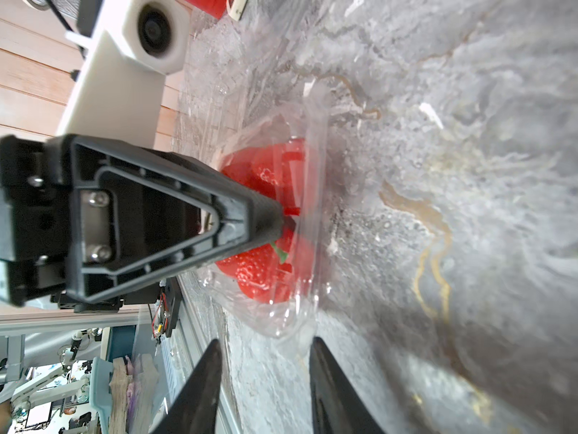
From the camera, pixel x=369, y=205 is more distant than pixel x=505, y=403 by 40 millimetres.
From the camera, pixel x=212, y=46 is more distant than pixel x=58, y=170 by 275 millimetres.
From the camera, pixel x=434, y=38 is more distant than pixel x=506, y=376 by 25 millimetres.
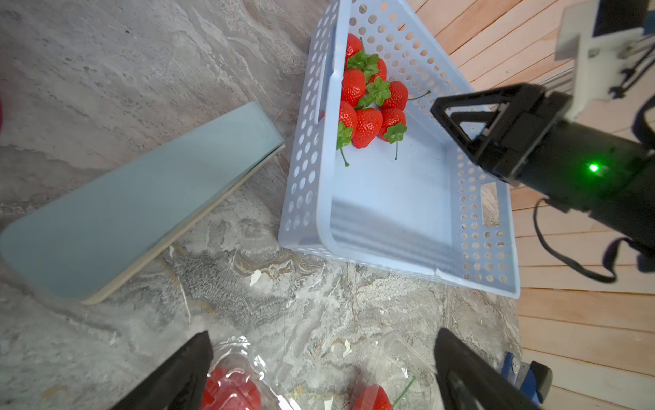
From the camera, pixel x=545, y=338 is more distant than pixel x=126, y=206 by 442 millimetres.
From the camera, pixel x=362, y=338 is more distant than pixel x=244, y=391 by 105 millimetres.
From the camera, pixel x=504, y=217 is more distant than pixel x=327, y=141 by 187 millimetres.
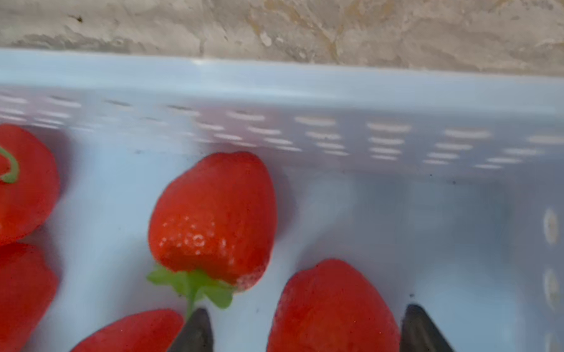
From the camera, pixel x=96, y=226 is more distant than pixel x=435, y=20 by 26 millimetres.
